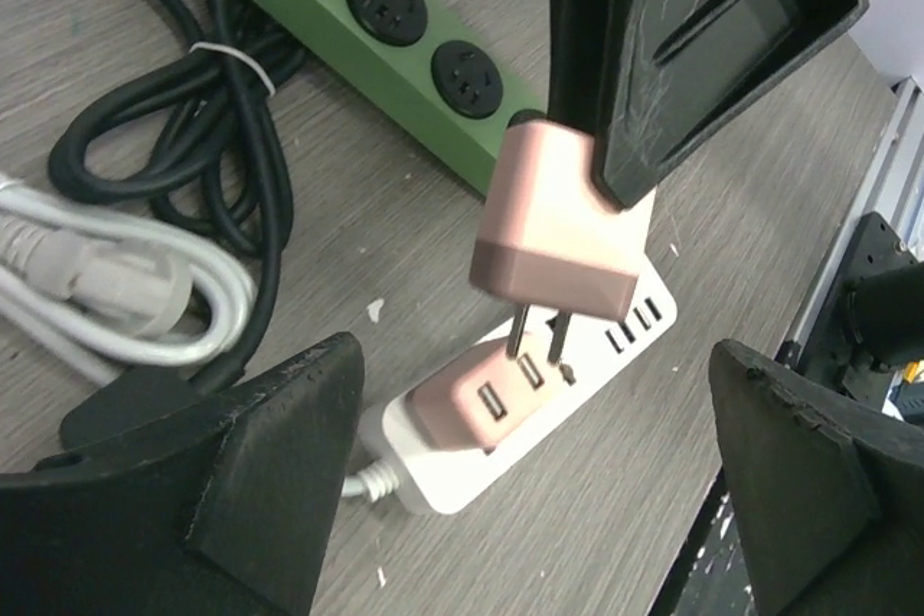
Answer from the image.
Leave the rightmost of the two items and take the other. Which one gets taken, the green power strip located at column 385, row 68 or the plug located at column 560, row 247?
The green power strip.
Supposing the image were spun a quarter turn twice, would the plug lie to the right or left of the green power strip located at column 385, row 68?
Left.
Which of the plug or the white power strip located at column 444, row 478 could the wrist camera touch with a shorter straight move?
The plug.
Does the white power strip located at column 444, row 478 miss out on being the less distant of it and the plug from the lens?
Yes.
